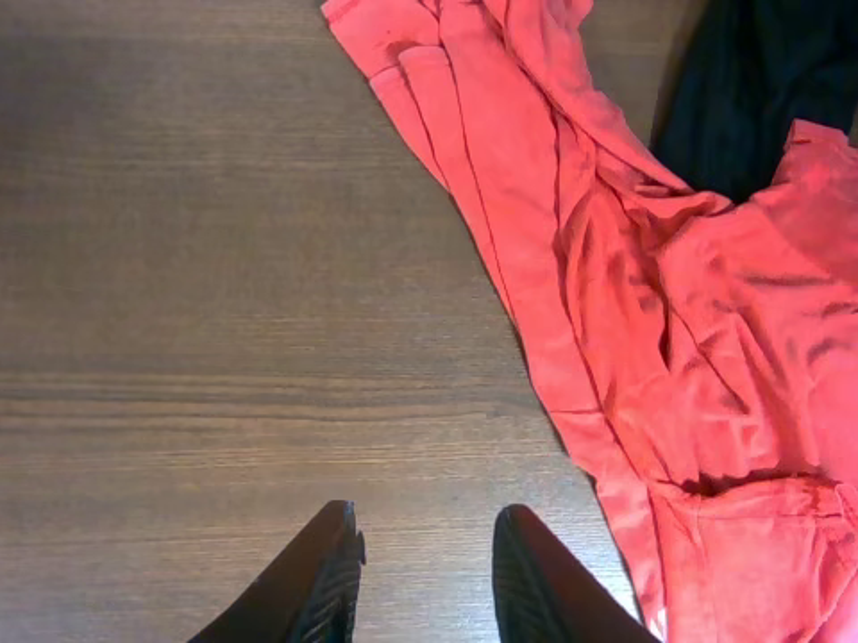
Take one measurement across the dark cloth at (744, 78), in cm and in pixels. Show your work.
Physical size ≈ 13.6 cm
Endpoints: (686, 54), (851, 122)
Size in pixels = √((851 − 686)² + (122 − 54)²) = 178 px
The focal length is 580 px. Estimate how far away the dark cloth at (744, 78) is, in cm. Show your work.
Depth = focal length × physical size / size in pixels = 580 × 13.6 / 178 = 44.3 cm
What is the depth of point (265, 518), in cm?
37.2
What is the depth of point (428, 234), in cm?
41.3
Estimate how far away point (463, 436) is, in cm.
39.5
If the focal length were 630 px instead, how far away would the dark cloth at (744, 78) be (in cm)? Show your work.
Depth = focal length × physical size / size in pixels = 630 × 13.6 / 178 = 48.1 cm
